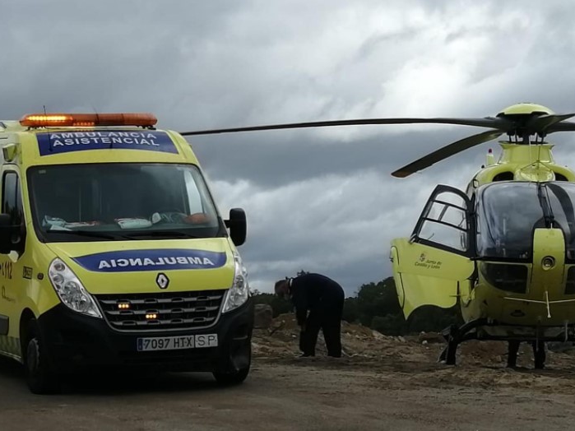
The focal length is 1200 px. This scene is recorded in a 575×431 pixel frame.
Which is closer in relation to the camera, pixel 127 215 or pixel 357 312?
pixel 127 215

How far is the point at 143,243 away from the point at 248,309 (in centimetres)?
116

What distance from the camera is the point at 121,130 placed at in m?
12.5

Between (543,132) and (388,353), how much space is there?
17.9 ft

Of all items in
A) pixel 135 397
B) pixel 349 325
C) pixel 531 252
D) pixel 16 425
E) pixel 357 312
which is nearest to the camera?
pixel 16 425

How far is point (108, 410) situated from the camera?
32.5 feet

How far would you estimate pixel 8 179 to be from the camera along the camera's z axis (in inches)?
474

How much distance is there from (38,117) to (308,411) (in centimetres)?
482

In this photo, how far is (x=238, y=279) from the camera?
36.6 ft

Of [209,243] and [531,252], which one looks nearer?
[209,243]

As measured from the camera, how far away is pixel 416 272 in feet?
52.0

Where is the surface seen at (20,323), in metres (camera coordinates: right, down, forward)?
(-2.52, 1.02, 11.38)

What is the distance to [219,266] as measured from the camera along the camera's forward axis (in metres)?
11.0

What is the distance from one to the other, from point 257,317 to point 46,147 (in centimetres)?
1152

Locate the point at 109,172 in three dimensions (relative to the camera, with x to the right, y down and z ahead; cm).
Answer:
(-174, -42, 1182)

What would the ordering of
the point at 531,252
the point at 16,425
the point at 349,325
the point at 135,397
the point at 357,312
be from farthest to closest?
the point at 357,312
the point at 349,325
the point at 531,252
the point at 135,397
the point at 16,425

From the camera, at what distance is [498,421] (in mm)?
9222

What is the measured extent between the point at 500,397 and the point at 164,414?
3.11 m

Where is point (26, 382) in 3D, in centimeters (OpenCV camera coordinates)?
(-261, 167, 1202)

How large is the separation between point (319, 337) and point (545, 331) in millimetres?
5689

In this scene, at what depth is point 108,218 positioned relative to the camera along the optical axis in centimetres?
1139

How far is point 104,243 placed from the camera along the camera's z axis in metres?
11.0

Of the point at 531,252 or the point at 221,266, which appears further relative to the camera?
the point at 531,252
